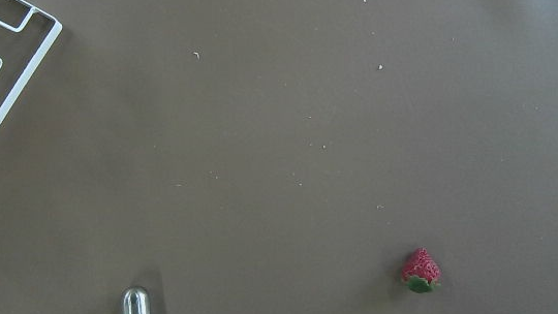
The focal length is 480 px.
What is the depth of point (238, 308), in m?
0.420
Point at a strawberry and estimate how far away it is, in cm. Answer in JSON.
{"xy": [421, 272], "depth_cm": 41.3}
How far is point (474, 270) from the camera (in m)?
0.441
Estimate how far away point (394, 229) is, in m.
0.442
